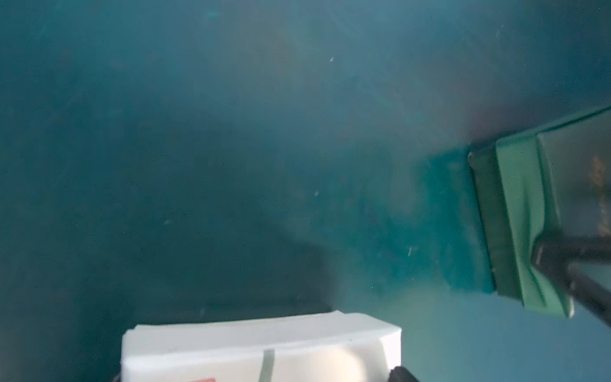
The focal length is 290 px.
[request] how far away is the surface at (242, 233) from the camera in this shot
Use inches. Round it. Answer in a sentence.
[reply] The surface at (242, 233) appears at a camera distance of 4 inches.
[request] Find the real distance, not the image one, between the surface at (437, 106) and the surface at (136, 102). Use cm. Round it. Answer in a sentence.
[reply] The straight-line distance between the surface at (437, 106) and the surface at (136, 102) is 14 centimeters.
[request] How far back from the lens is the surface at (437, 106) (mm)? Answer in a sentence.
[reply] From the lens, the surface at (437, 106) is about 167 millimeters away.
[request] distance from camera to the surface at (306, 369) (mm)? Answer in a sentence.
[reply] Relative to the camera, the surface at (306, 369) sits at a depth of 81 millimeters.
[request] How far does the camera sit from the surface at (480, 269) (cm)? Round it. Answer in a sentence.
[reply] From the viewpoint of this photo, the surface at (480, 269) is 18 centimeters away.
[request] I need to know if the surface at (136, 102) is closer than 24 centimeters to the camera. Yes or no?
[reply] yes
